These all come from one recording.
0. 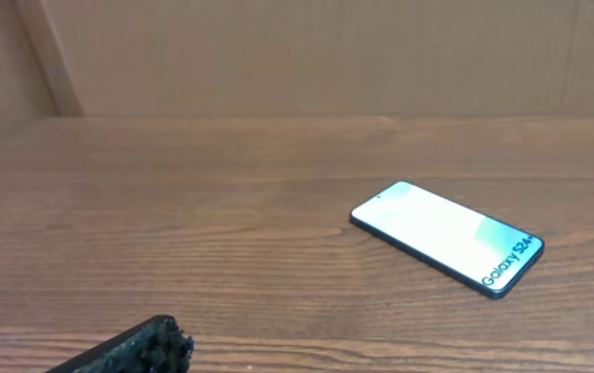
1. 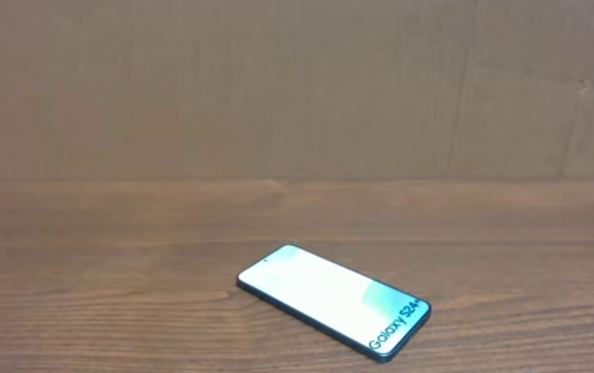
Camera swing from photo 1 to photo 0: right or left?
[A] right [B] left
B
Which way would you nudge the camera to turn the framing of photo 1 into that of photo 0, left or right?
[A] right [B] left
B
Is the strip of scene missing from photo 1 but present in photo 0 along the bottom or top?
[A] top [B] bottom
B
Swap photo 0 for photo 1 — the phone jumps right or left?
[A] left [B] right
A
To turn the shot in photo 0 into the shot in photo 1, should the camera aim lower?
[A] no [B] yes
A
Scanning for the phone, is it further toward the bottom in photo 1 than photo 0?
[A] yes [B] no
A
